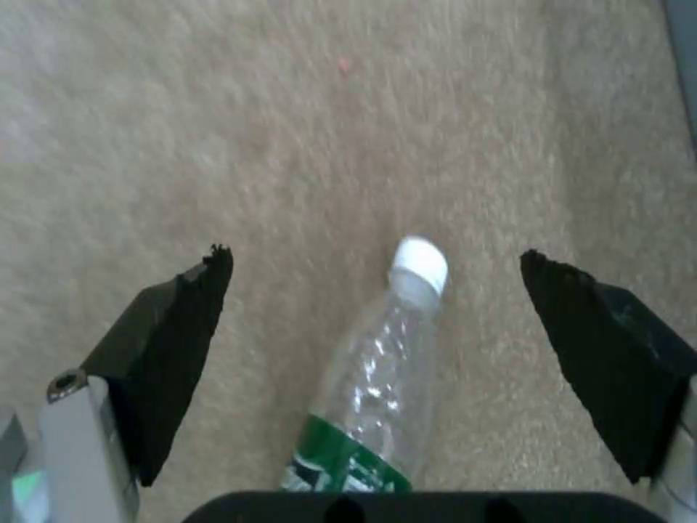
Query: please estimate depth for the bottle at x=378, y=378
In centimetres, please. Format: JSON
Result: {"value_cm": 18.8}
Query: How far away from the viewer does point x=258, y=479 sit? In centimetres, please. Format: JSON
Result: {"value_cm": 20.7}
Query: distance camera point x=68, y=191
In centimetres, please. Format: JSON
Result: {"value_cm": 22.1}
